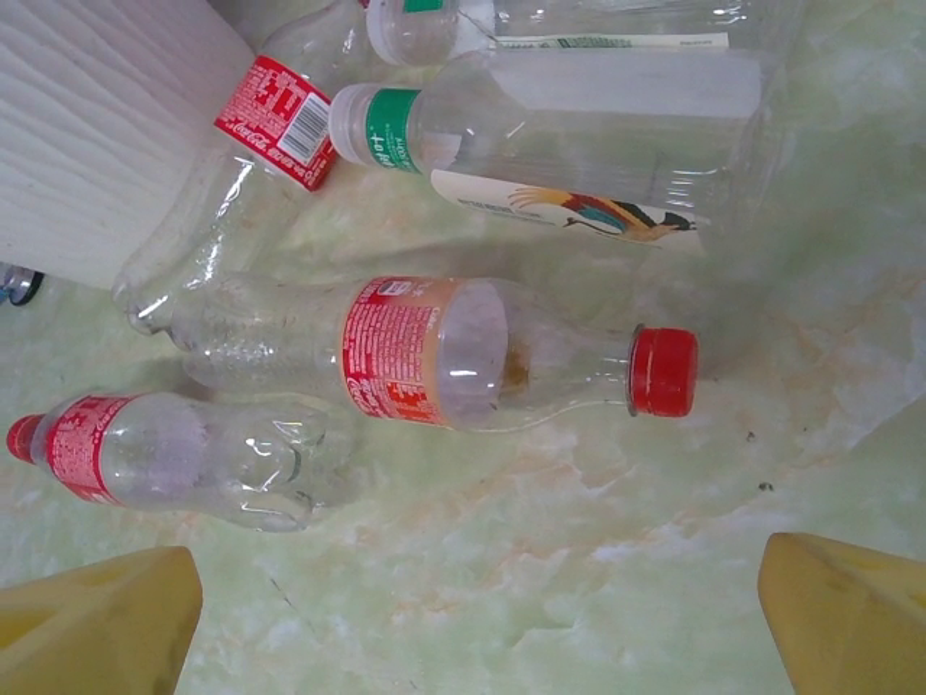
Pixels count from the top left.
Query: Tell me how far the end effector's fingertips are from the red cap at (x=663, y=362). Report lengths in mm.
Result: about 112 mm
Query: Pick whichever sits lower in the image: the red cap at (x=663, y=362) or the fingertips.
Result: the fingertips
